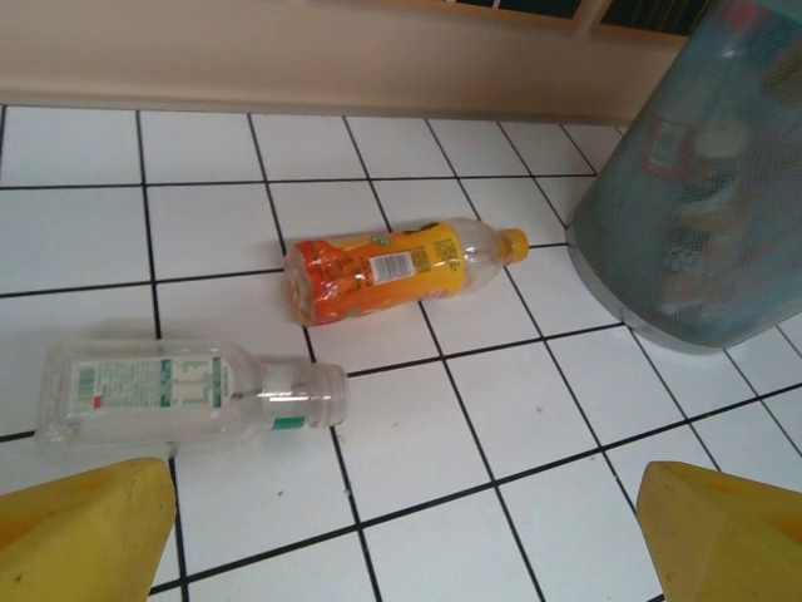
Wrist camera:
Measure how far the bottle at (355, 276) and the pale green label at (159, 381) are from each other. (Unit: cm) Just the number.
14
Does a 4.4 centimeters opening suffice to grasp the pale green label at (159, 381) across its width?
yes
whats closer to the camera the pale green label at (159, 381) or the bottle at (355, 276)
pale green label
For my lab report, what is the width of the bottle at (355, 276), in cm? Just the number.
5
